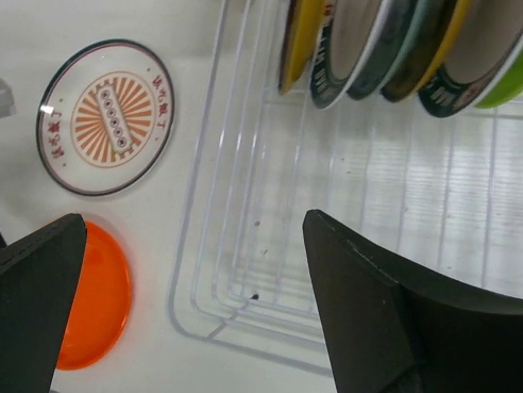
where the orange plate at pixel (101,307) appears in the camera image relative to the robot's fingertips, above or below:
below
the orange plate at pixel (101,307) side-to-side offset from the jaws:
left 104 millimeters
